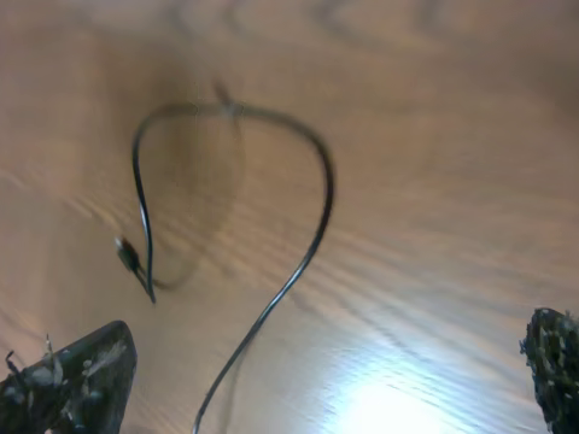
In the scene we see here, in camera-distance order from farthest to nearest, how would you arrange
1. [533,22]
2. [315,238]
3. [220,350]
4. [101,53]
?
1. [101,53]
2. [220,350]
3. [315,238]
4. [533,22]

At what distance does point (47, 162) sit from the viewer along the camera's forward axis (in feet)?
1.903

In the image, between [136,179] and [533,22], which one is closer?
[533,22]

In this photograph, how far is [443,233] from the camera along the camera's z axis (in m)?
0.269

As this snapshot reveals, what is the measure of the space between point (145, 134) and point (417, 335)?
1.194 ft

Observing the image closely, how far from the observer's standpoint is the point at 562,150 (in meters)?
0.231

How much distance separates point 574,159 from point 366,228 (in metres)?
0.145

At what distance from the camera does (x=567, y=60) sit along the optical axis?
0.232 meters

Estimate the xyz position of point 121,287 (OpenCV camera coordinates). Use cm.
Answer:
(-19.3, 8.2, 46.8)

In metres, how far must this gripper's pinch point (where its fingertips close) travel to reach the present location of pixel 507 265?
0.202

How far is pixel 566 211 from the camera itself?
228mm

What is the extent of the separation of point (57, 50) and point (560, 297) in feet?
2.237

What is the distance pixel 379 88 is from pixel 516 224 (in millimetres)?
144

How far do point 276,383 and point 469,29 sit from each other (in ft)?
1.044

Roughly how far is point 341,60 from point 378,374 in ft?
0.825

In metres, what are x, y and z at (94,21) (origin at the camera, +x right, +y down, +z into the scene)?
(-0.258, -0.261, 0.537)

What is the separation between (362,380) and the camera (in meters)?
0.296

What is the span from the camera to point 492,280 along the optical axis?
24.9 centimetres

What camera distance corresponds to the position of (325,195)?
32.4 cm

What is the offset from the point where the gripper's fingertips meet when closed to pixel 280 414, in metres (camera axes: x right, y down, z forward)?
(-0.014, 0.134, 0.241)

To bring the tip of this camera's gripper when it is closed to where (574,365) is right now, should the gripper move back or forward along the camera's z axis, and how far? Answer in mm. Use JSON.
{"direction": "back", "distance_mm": 21}

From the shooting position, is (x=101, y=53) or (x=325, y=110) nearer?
(x=325, y=110)

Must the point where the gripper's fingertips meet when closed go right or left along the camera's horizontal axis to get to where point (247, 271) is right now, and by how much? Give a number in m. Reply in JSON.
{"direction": "left", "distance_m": 0.044}

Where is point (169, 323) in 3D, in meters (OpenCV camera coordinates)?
(-0.124, 0.111, 0.419)

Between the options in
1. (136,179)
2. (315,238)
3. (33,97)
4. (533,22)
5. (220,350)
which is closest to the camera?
(533,22)

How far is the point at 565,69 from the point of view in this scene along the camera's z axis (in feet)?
0.761

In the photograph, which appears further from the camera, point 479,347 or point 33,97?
point 33,97
